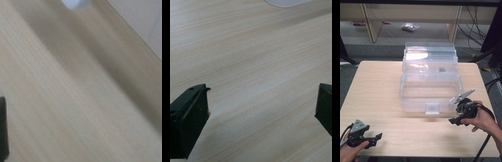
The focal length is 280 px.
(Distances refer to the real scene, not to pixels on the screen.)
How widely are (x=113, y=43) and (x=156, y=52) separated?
31mm

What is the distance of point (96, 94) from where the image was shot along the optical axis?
0.196m

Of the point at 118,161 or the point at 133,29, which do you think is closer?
the point at 118,161

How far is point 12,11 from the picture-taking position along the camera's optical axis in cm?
21.1

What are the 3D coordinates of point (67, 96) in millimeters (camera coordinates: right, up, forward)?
(-10, -11, 196)

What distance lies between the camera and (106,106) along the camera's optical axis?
194mm

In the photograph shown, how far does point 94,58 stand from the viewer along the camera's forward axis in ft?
0.664

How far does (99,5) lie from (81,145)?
0.334 feet

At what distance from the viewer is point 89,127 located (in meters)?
0.191

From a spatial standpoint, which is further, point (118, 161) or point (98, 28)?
point (98, 28)

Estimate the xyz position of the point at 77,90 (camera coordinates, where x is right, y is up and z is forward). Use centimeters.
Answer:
(-0.2, -0.7, 19.7)

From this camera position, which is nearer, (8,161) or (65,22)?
(8,161)

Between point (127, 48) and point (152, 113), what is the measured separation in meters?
0.048

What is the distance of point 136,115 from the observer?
19.3 cm

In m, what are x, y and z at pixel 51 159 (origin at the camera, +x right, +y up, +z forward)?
(-0.020, -0.053, 0.186)

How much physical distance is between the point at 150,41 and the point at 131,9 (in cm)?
2.7

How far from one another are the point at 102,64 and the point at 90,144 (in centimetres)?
5.6

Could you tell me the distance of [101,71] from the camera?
0.200 metres

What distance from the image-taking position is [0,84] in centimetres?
19.8

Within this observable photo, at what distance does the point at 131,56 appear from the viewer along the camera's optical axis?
203 millimetres
